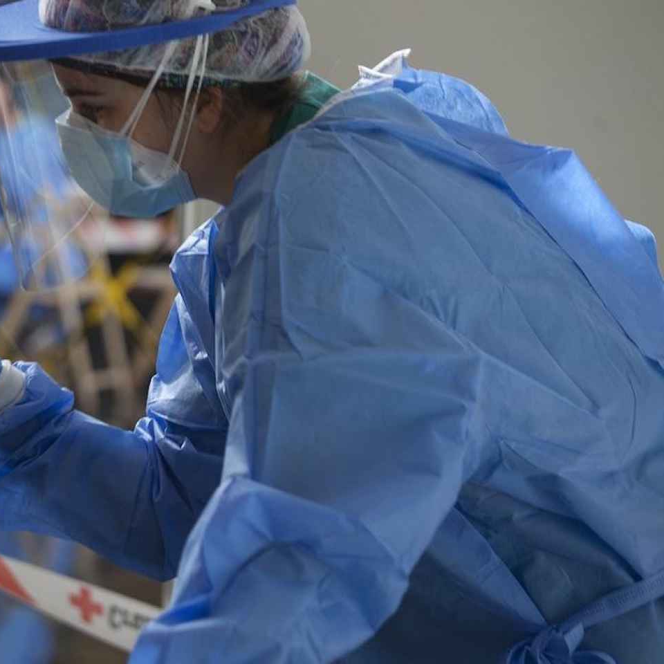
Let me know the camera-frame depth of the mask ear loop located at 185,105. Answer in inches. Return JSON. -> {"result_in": 94.7}
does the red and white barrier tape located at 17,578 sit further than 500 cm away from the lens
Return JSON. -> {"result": false}
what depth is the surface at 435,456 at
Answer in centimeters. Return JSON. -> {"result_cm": 214.0}
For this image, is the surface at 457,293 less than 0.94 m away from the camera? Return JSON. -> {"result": false}
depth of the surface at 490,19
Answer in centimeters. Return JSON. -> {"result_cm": 302.6}
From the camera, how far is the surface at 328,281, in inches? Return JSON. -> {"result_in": 87.3}
